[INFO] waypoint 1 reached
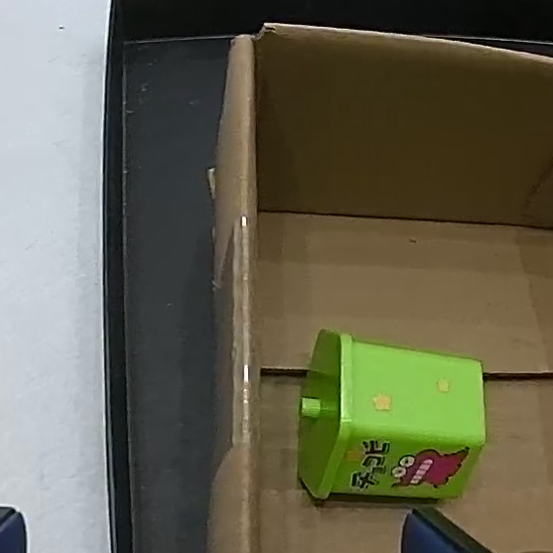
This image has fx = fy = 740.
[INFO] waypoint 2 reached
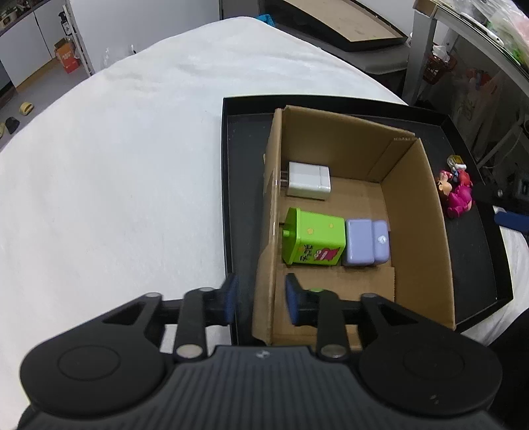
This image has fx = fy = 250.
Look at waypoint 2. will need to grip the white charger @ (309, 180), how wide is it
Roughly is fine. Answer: Somewhere near 5 centimetres.
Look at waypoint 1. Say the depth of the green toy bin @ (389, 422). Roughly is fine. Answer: 20 centimetres, roughly.
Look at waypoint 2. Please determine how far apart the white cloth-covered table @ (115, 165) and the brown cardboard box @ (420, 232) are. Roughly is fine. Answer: ~37 centimetres
